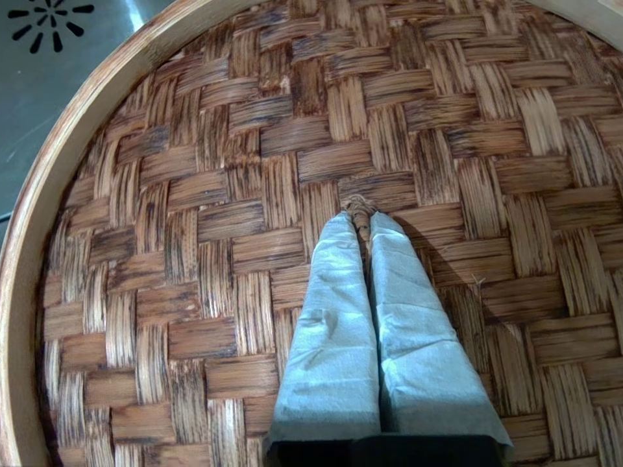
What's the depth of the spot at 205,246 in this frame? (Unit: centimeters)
14.8 cm, roughly.
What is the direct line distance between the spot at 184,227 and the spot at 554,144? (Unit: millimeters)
Straight line: 128 mm.
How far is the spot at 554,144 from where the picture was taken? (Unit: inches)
I'd say 5.2 in.
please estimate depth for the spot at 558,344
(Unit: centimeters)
I'd estimate 12.3 cm.
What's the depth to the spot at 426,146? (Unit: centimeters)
14.0 cm from the camera.
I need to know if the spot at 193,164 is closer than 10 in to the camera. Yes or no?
Yes.
